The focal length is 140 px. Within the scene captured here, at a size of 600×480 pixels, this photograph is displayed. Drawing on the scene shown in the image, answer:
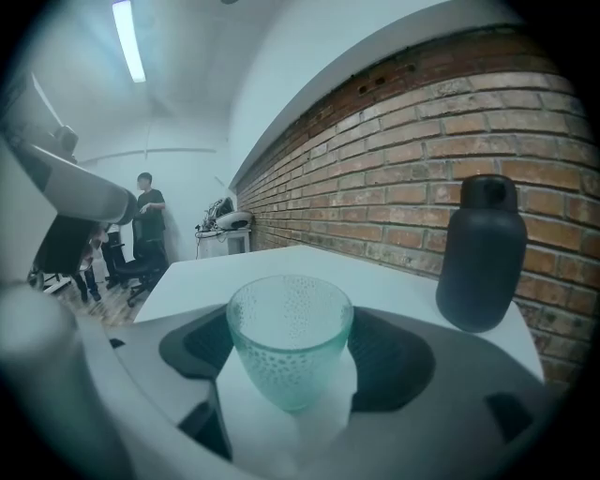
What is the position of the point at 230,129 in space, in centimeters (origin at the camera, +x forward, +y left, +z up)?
(183.4, 106.3, 177.6)

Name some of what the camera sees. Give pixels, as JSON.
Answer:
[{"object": "cup", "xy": [291, 337]}]

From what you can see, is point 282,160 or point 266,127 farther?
point 282,160

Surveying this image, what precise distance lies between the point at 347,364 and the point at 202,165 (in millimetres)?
2769

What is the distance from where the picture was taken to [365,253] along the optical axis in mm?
448

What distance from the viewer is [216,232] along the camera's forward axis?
135.2cm

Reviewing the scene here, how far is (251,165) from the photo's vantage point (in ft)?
4.281

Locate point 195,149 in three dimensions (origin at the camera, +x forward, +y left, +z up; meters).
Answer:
(1.814, 1.656, 1.485)

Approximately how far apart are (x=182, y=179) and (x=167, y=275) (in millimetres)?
2310

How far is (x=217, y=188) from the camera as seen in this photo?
213.8cm

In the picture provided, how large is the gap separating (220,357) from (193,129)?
3032 millimetres

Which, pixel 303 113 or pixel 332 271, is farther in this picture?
pixel 303 113

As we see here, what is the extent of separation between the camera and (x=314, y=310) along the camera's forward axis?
0.343 ft

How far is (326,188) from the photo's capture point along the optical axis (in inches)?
22.37

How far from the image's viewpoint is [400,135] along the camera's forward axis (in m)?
0.292

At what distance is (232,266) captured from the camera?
1.406 feet

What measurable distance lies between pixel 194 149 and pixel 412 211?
9.362 ft

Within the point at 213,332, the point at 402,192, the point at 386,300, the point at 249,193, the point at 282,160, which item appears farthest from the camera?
the point at 249,193
